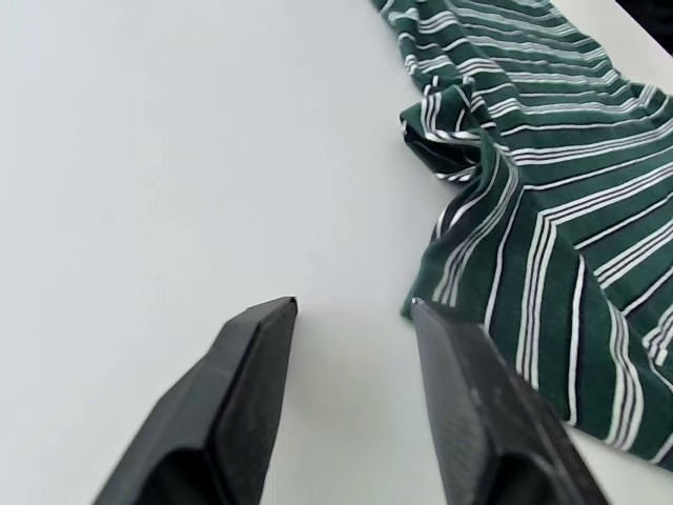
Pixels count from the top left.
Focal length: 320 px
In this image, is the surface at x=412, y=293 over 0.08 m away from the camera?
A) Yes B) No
A)
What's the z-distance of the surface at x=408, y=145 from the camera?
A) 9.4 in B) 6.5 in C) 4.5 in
B)
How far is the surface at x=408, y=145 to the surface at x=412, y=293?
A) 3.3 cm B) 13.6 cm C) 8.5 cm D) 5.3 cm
C)
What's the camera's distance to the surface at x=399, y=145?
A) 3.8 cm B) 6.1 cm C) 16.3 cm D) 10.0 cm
C)
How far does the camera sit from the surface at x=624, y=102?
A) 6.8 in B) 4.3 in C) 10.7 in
C)
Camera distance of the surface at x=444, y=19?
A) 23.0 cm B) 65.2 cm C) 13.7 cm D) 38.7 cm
A)
